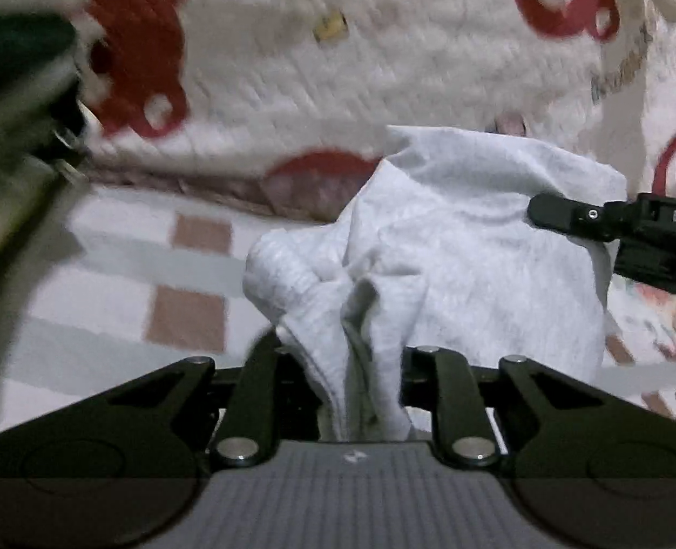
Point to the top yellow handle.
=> not in the image
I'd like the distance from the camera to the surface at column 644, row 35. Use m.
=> 0.405
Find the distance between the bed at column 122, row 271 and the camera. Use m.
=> 0.373
